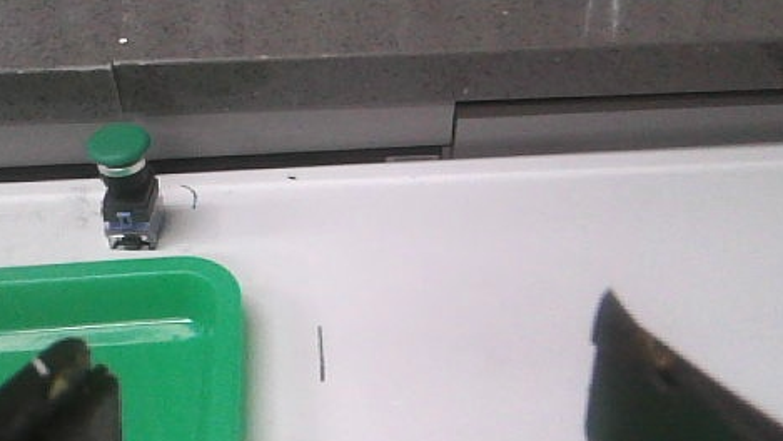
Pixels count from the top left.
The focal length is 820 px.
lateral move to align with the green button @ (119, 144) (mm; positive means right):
-132
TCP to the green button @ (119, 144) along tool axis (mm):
368
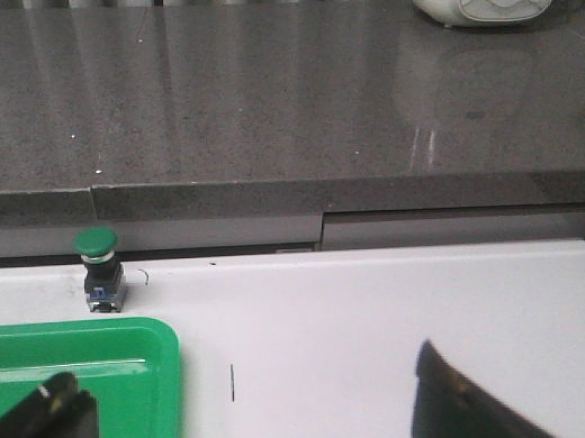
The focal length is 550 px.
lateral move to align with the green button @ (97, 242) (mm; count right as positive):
-132
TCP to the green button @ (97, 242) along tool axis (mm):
366
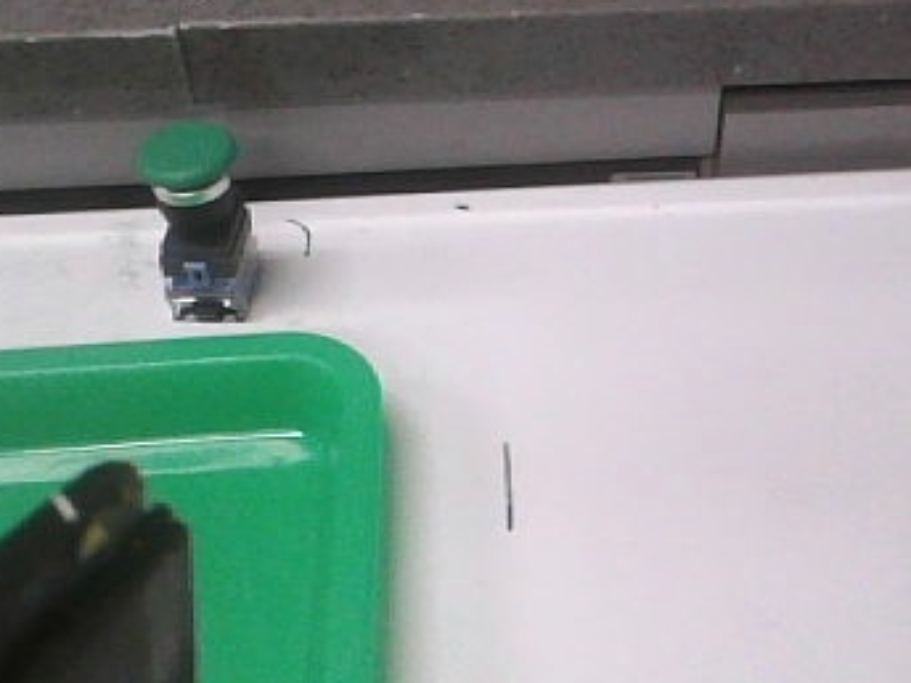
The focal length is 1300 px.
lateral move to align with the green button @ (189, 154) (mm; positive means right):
-132
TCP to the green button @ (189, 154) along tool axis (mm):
367
